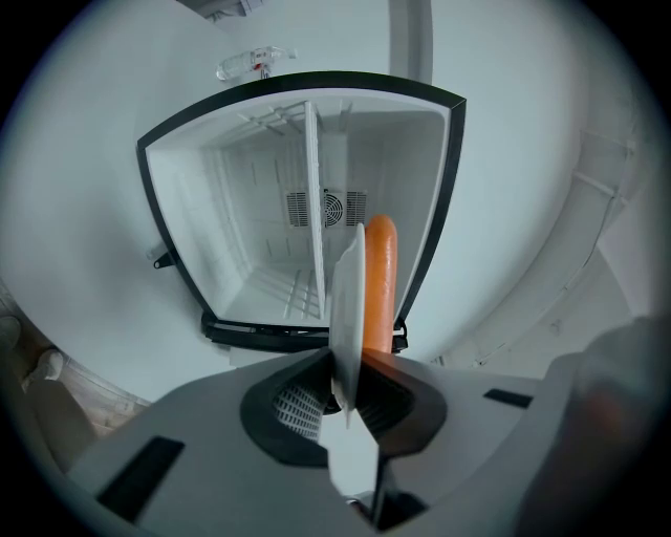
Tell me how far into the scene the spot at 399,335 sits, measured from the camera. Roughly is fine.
13 inches
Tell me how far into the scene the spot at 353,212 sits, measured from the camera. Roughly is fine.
16 inches
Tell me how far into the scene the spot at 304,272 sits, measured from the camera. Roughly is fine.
18 inches
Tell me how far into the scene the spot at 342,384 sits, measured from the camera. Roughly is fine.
4 inches
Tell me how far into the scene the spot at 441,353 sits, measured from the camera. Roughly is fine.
89 inches
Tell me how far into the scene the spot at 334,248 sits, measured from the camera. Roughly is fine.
18 inches
